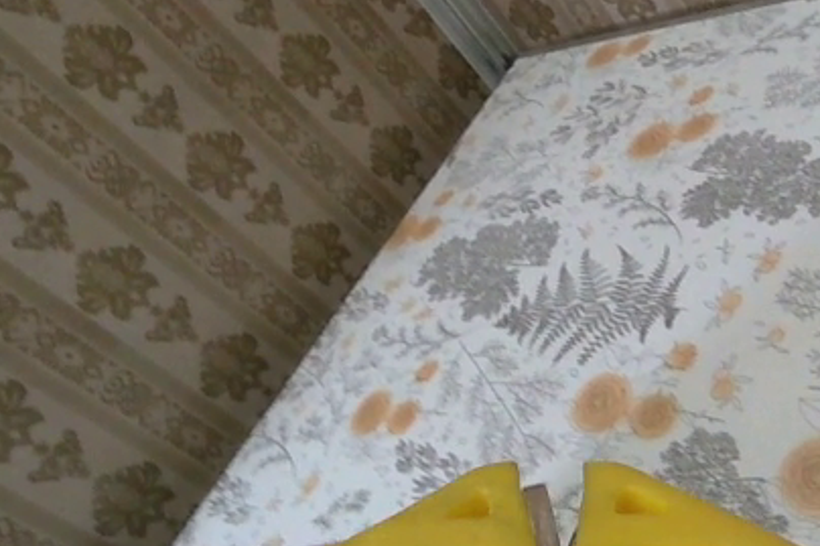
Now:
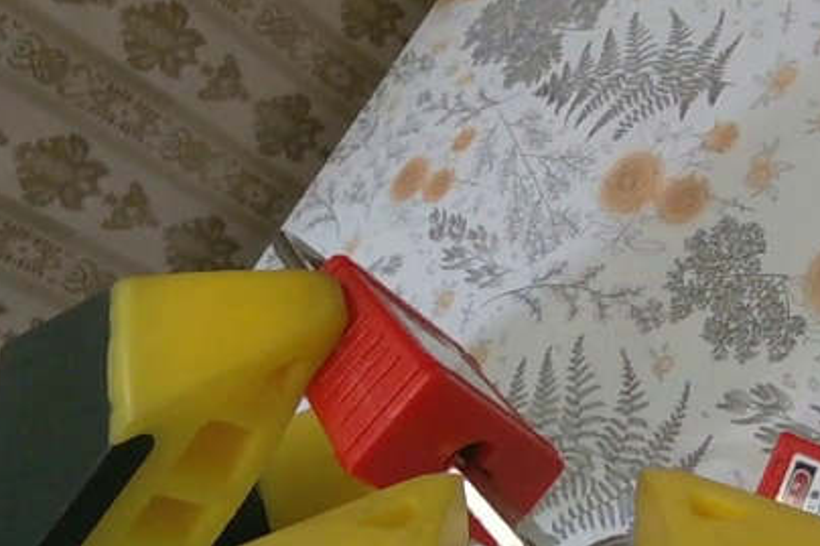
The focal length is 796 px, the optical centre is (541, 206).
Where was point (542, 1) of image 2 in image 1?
[494, 240]
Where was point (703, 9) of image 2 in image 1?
[648, 245]
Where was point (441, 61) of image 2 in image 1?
[395, 298]
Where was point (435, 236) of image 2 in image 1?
[403, 468]
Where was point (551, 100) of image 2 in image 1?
[512, 330]
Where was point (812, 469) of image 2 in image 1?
out of view
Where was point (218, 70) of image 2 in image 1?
[168, 311]
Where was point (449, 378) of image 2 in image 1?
moved
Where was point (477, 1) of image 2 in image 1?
[428, 241]
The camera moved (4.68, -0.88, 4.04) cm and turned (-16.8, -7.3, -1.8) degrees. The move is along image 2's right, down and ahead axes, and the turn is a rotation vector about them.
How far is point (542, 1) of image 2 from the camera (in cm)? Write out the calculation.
In image 1: (494, 240)
Lens distortion: small
Corrected for the turn = (494, 240) rotated by (16.8, 7.3, 1.8) degrees = (599, 2)
Disparity in x = 599 - 542 = 57 px
Pixels from centre = 599 - 541 = 58 px
Depth = (focal length * move right - pixels from centre * move ahead) / disparity = (796 * 4.68 - 58 * 4.04) / 57 = (3725.28 - 234.32) / 57 = 3490.96 / 57 = 61.2 cm
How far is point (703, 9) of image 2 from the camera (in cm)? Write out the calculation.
In image 1: (648, 245)
Lens distortion: small
Corrected for the turn = (648, 245) rotated by (16.8, 7.3, 1.8) degrees = (762, 10)
Disparity in x = 762 - 703 = 59 px
Pixels from centre = 762 - 541 = 221 px
Depth = (focal length * move right - pixels from centre * move ahead) / disparity = (796 * 4.68 - 221 * 4.04) / 59 = (3725.28 - 892.84) / 59 = 2832.44 / 59 = 48.0 cm
